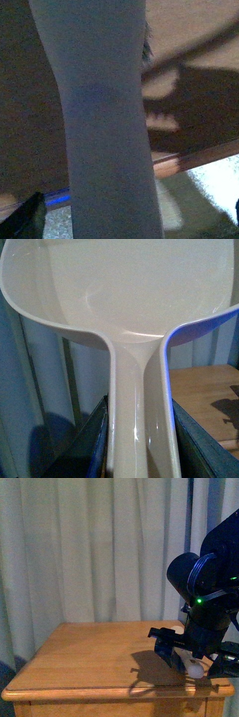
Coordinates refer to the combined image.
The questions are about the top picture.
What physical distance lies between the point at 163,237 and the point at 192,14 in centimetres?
10.4

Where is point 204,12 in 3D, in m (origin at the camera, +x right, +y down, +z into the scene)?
(0.040, -0.050, 0.140)

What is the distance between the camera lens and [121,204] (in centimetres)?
7.9

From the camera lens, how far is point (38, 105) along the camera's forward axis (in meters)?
0.152

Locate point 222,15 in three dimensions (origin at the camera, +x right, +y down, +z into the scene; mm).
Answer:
(47, -48, 139)

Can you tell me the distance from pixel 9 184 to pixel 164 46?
4.23 inches

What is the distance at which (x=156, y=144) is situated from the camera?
0.143 metres

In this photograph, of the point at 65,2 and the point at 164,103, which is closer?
the point at 65,2

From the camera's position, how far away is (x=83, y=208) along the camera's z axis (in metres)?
0.083

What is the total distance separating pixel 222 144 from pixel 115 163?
0.075 m

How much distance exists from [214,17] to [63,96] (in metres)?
0.086

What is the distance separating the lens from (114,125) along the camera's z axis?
86 millimetres

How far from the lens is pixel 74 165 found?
0.088 metres

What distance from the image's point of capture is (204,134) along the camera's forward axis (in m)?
0.140

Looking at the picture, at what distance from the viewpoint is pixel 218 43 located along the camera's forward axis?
139 mm

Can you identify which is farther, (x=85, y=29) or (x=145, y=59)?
(x=145, y=59)

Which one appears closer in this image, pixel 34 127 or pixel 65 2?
pixel 65 2

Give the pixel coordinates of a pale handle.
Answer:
(108, 143)
